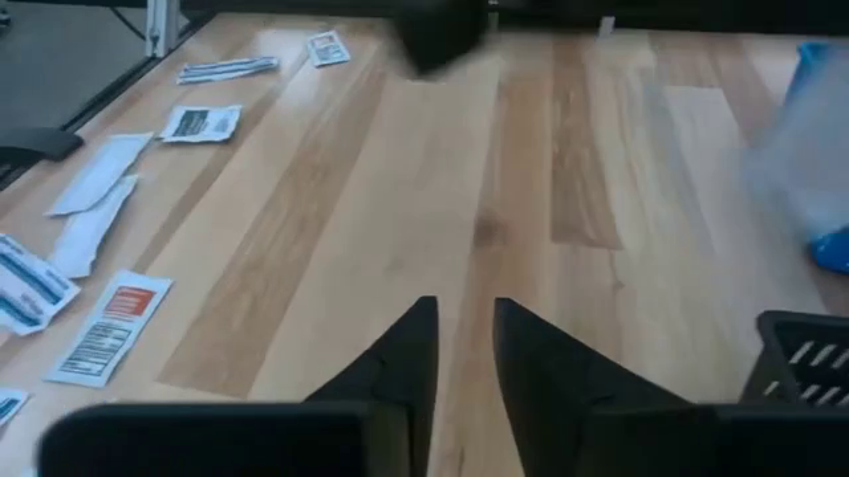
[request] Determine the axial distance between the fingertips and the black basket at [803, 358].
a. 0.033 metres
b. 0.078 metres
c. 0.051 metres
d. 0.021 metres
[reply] a.
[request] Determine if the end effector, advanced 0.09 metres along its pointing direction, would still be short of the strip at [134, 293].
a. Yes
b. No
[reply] a.
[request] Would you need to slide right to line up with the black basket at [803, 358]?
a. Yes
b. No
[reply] a.
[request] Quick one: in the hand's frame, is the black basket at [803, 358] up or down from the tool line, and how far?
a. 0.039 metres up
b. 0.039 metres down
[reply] b.
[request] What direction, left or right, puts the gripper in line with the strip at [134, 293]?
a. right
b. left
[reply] b.
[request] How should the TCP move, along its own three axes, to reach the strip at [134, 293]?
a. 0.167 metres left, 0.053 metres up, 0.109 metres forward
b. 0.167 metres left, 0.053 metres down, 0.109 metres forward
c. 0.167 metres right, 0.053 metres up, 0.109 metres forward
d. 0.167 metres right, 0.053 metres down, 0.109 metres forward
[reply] b.
